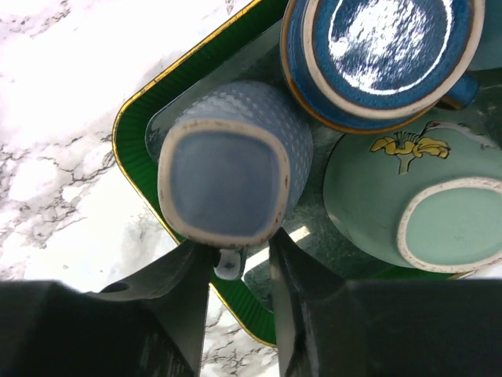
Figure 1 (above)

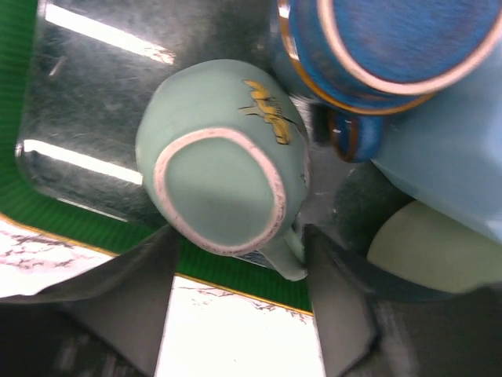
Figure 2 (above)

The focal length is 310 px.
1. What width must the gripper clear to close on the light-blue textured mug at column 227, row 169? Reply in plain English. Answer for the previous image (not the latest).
Width-wise, the light-blue textured mug at column 227, row 169 comes in at 4.8 centimetres.
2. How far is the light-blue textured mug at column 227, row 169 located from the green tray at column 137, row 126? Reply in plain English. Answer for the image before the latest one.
Straight-line distance, the light-blue textured mug at column 227, row 169 to the green tray at column 137, row 126: 10.2 centimetres.
